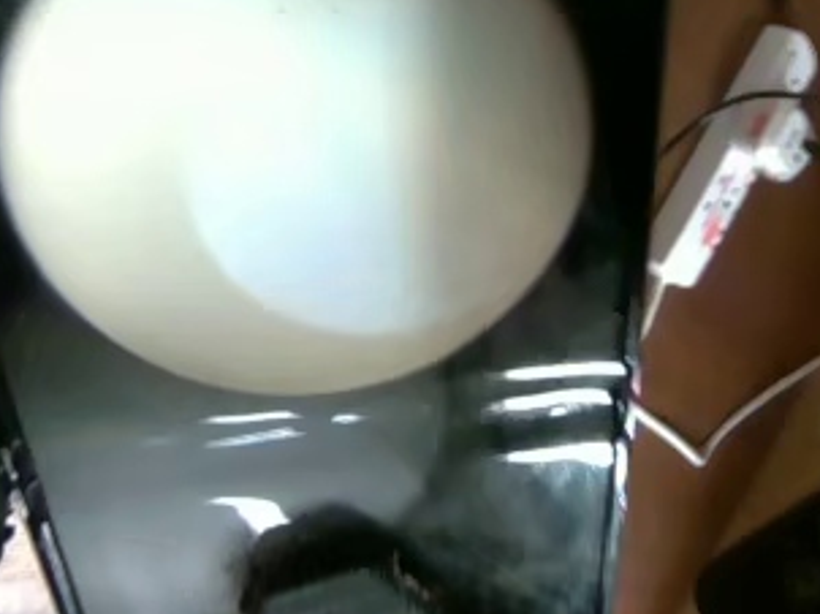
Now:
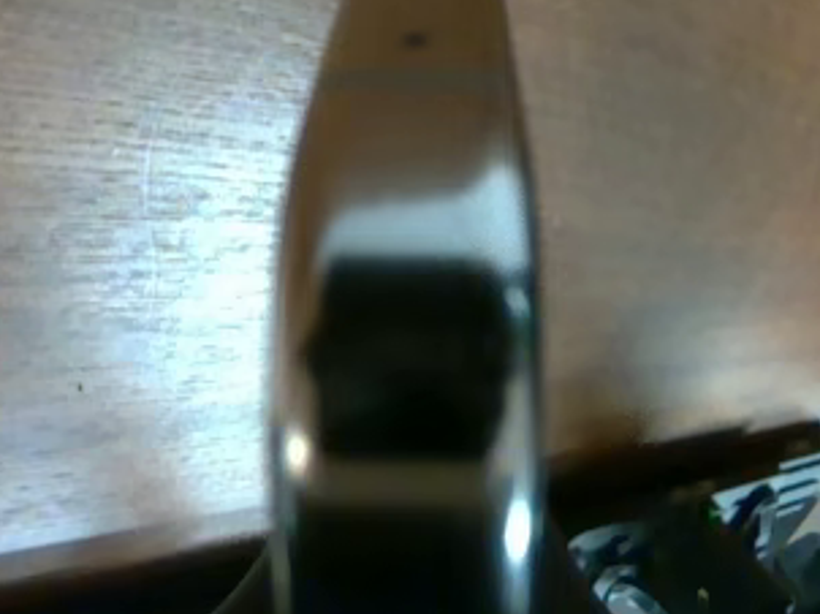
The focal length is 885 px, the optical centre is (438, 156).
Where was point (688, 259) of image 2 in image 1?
hidden
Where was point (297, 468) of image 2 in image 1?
moved
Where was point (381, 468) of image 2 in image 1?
moved
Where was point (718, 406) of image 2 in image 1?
hidden
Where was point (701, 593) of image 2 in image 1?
out of view
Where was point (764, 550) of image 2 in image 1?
out of view
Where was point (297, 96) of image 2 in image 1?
out of view
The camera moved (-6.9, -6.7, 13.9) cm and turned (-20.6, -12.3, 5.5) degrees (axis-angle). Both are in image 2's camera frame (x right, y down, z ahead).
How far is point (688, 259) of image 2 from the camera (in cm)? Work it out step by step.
Same point in image 1: hidden, so can't triangulate
Depth: about 37.1 cm
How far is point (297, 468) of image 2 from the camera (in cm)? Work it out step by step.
Same point in image 1: it moved, so can't triangulate
Depth: about 5.9 cm
